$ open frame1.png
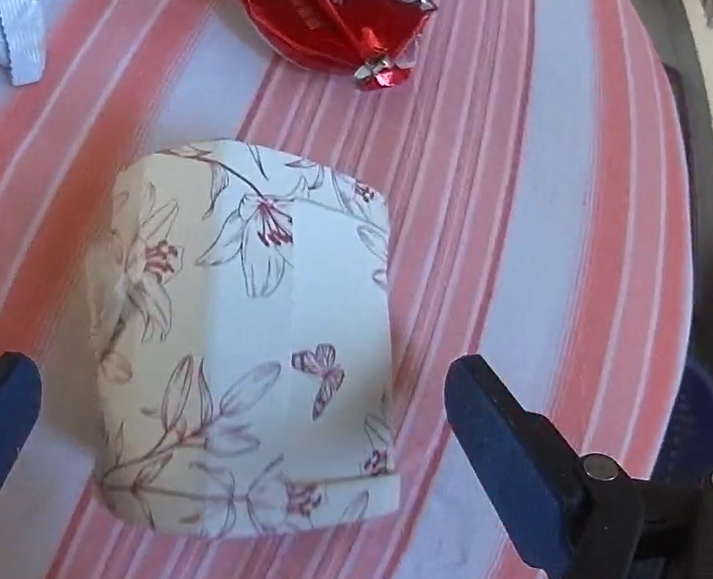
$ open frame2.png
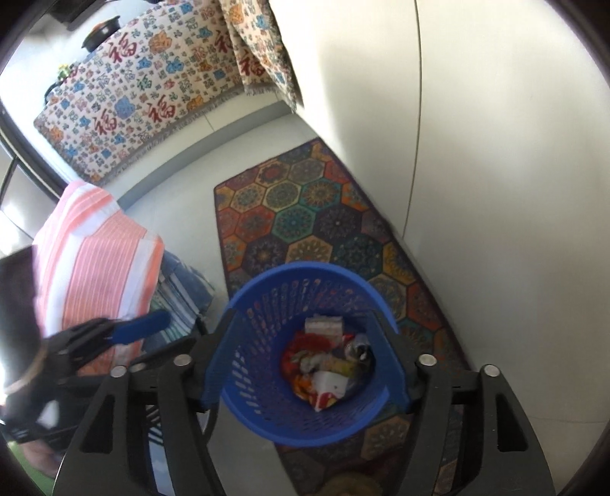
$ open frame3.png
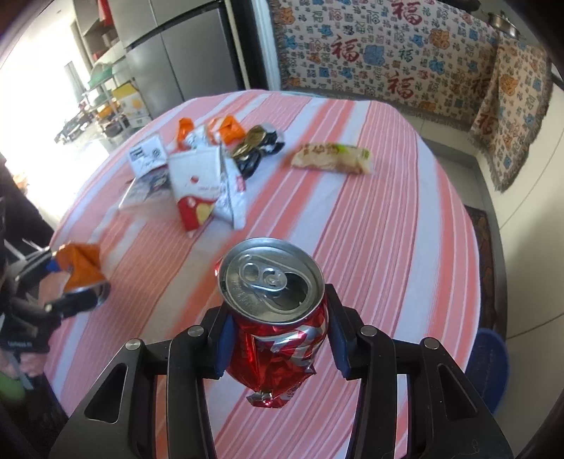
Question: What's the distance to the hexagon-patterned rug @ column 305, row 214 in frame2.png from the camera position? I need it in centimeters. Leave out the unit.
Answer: 70.3

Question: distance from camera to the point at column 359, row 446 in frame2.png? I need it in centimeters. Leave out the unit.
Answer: 40.1

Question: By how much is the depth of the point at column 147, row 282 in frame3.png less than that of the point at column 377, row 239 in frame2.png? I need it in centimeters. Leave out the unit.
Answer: 43.1

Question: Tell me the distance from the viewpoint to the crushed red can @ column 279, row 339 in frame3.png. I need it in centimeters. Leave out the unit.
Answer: 8.9

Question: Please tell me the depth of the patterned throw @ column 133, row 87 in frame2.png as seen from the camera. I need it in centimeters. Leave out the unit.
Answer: 56.9

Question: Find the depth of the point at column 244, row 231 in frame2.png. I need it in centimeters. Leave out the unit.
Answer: 73.2

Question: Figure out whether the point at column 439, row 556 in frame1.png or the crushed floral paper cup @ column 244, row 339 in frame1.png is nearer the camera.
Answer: crushed floral paper cup @ column 244, row 339 in frame1.png

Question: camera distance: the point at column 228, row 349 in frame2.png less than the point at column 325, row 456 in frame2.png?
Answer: yes

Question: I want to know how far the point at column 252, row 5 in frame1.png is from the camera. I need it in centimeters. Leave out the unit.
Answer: 12.9

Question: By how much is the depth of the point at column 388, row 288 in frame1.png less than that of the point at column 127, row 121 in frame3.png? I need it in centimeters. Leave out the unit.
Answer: 130.0

